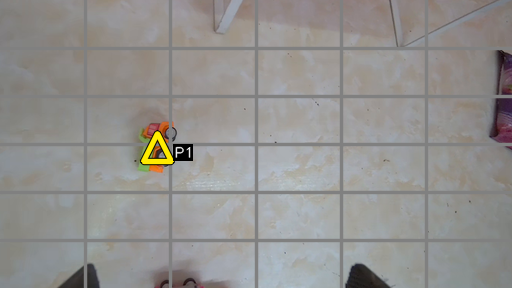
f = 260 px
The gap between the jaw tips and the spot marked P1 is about 6.5 in.
